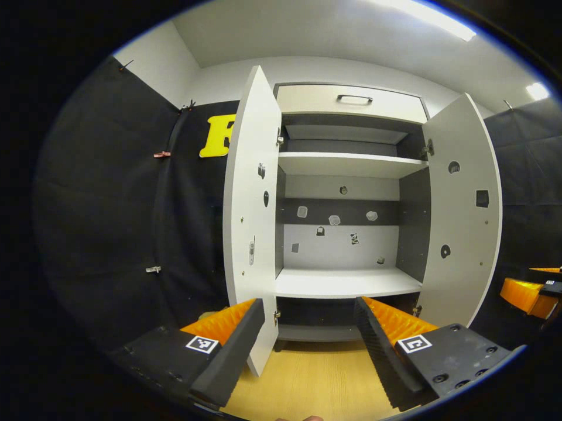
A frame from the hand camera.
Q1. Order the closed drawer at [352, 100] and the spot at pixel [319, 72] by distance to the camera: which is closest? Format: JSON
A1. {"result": "closed drawer at [352, 100]"}

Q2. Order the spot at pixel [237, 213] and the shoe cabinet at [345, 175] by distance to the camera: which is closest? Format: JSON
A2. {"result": "spot at pixel [237, 213]"}

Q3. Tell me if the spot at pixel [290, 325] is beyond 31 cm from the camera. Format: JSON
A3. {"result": true}

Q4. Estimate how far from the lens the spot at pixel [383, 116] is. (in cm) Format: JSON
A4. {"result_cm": 46.2}

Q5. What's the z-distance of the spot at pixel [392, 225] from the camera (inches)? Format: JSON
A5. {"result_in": 28.0}

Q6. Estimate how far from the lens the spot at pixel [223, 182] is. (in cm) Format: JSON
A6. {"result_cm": 93.9}

